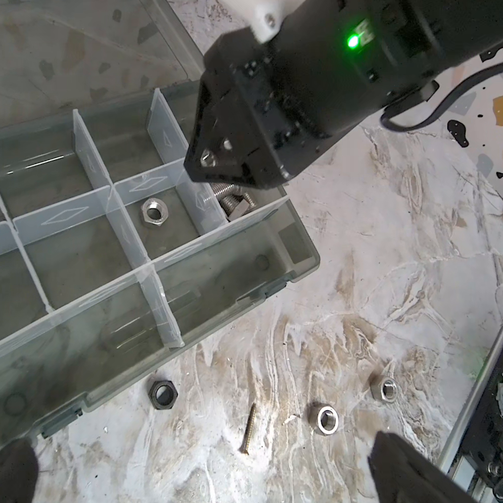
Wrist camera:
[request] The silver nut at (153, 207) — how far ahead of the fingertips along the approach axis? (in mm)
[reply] 249
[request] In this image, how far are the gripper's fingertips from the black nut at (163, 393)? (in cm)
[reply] 20.3
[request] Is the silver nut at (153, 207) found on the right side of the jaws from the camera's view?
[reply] no
